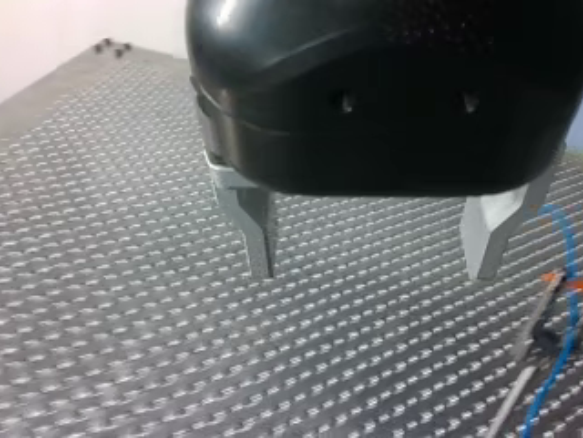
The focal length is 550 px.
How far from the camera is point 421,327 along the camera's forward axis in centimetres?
45.5

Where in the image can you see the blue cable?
(569, 245)

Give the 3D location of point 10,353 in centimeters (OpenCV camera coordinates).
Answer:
(-19.0, 9.1, 39.0)

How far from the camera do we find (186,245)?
50.5 centimetres

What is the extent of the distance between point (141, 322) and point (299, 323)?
0.121 metres

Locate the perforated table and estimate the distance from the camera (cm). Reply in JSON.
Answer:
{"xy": [95, 302], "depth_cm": 43.7}

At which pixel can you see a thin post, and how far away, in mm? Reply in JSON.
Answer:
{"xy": [509, 402], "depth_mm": 327}

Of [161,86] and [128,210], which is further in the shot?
[161,86]

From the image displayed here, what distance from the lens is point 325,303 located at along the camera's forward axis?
18.29 inches

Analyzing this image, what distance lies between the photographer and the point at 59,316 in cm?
42.1

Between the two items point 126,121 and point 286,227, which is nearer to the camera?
point 286,227

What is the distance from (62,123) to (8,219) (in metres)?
0.181

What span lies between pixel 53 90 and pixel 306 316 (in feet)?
1.503

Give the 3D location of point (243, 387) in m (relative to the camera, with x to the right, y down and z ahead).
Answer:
(-0.034, 0.118, 0.388)

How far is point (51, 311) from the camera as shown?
424mm

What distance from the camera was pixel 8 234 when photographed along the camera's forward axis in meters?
0.486

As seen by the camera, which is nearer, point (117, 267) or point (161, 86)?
point (117, 267)

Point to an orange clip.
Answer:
[582,285]

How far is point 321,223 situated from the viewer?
0.559m

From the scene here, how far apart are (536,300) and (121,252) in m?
0.378

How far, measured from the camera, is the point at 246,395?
383mm
